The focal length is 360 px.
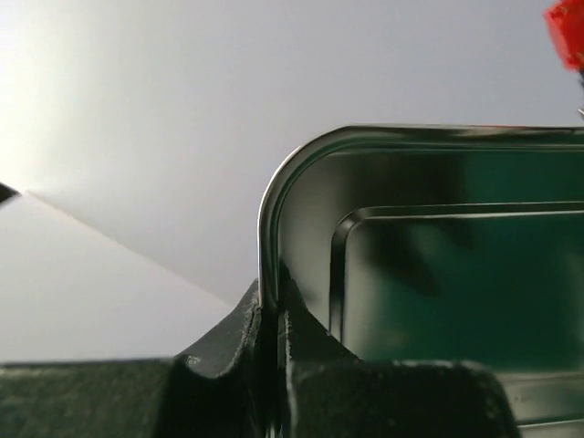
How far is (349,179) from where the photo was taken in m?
0.158

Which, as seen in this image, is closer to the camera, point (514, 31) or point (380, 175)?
point (380, 175)

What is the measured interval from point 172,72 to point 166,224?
21.3cm

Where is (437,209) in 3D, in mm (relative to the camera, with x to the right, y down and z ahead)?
(67, -6, 170)

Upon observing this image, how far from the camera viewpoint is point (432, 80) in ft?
1.232

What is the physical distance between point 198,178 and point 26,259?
0.280 m

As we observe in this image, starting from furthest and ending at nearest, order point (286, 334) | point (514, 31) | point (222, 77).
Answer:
point (222, 77) → point (514, 31) → point (286, 334)

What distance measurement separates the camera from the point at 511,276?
181 millimetres

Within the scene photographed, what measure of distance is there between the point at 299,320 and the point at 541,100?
1.265 feet

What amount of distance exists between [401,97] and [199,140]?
0.260 meters

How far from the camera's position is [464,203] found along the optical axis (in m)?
0.171

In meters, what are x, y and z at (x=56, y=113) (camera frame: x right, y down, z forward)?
(-0.343, -0.154, 0.499)

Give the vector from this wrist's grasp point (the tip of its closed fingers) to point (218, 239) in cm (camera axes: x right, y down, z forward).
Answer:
(-10.9, 0.1, 37.6)

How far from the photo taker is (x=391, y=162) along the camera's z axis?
15.7 centimetres

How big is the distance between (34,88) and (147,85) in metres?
0.177

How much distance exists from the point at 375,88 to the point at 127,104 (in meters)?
0.324

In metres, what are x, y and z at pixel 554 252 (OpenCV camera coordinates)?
(0.133, 0.016, 0.182)

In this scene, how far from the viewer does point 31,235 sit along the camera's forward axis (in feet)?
1.712

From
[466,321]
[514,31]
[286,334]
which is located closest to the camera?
[286,334]

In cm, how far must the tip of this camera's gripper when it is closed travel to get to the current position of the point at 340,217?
4.2

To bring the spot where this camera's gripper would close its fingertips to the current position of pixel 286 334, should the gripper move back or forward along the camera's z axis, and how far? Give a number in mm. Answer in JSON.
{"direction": "back", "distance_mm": 62}

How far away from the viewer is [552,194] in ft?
0.569

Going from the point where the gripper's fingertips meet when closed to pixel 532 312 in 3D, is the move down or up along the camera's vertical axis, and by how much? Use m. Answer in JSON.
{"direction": "down", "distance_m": 0.023}

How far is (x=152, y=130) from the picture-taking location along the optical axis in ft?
1.568

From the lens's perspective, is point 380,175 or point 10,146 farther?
point 10,146

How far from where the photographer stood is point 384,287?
0.172 metres
